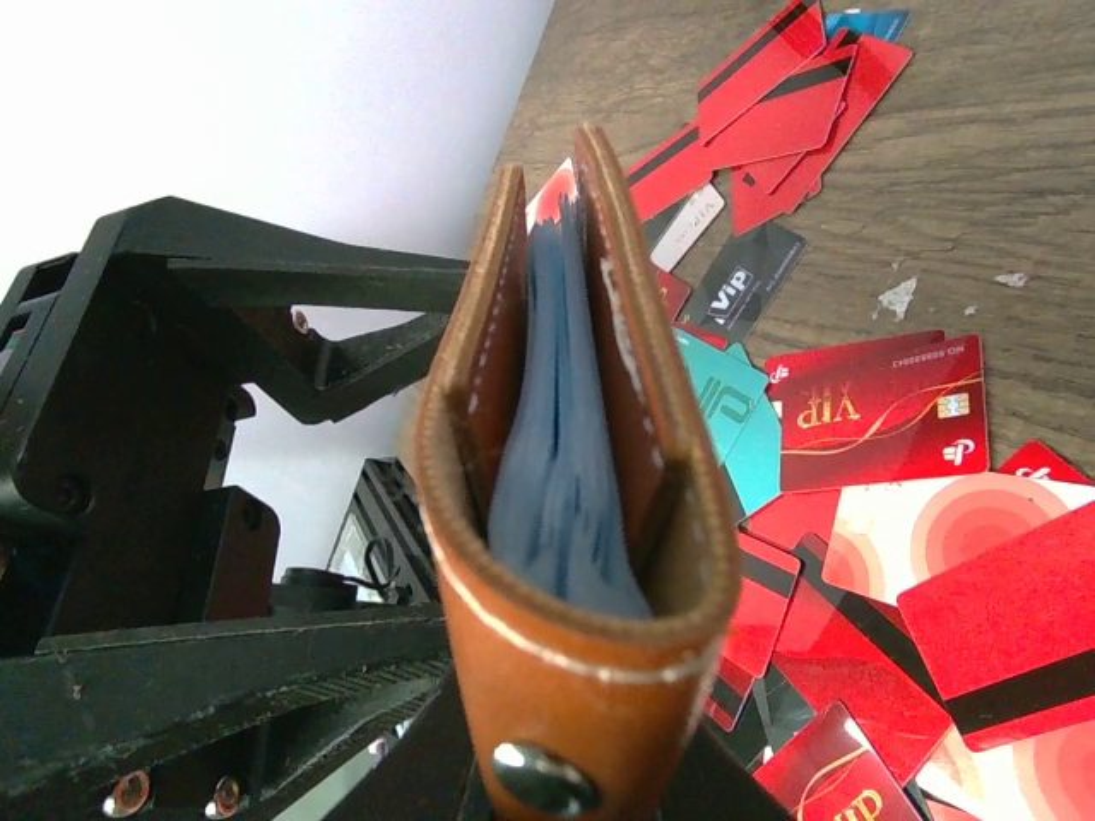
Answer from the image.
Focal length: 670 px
On a centred gripper, which side is a bumper pad against the red credit card at x=899, y=418 least needed, left or right? Format: JSON -> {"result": "left"}
Want the red credit card at x=899, y=418 closer to the image centre? Push it from which side, right or left? Format: JSON -> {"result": "right"}
